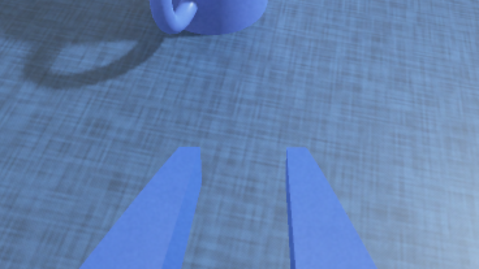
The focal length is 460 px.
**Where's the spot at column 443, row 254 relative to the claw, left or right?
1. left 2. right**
2.

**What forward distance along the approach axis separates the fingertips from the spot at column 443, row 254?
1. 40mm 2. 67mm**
1.

